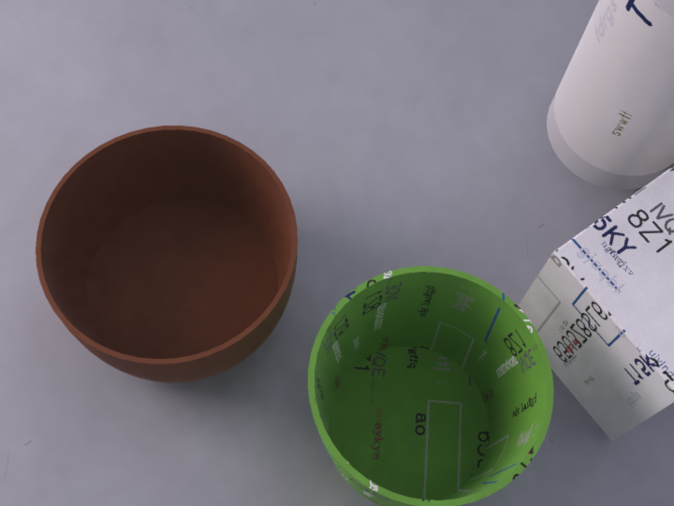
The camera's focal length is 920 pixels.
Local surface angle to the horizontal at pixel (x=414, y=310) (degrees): 84
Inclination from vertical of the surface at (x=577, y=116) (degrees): 0
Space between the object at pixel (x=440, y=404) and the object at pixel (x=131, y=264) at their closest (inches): 0.9
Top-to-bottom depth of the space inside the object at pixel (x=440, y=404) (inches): 2.8
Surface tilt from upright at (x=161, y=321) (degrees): 90
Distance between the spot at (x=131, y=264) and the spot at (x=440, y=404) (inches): 6.0
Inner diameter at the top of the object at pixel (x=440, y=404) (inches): 3.3
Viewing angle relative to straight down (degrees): 23
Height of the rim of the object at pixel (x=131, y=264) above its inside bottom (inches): 2.0
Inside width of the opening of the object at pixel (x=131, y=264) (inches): 3.9
